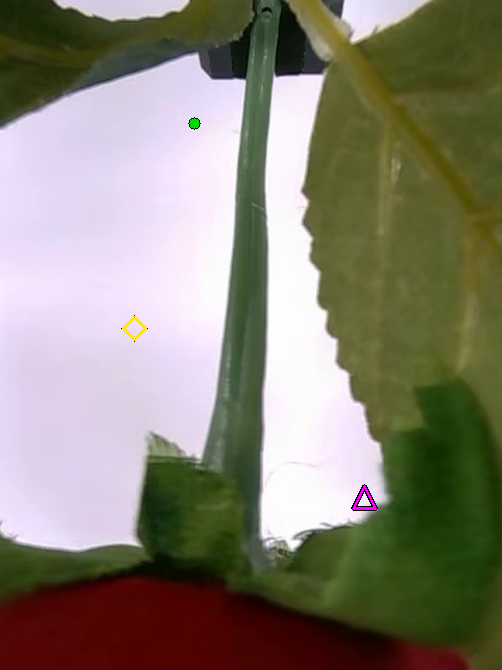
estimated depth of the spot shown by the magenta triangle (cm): 17.1
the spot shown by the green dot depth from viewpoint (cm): 21.0
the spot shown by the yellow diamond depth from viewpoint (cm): 19.5
